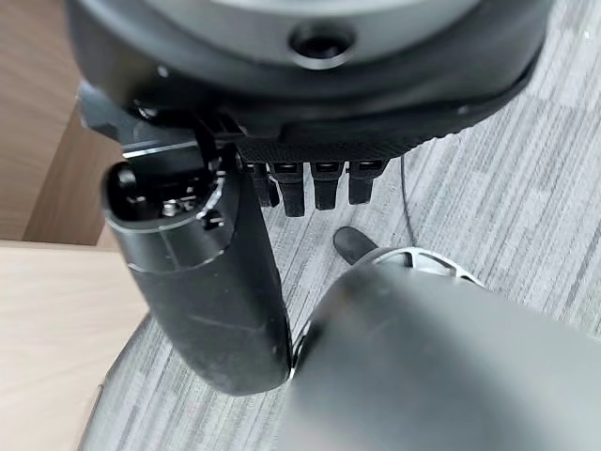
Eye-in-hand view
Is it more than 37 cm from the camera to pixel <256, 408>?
yes

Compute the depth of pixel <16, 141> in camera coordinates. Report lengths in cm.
60.7 cm

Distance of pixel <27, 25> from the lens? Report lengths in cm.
52.9 cm

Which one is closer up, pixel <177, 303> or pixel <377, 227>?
pixel <177, 303>

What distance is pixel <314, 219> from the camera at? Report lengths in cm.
61.3 cm

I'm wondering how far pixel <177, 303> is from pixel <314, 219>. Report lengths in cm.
54.9 cm

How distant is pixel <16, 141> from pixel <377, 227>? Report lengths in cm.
79.4 cm

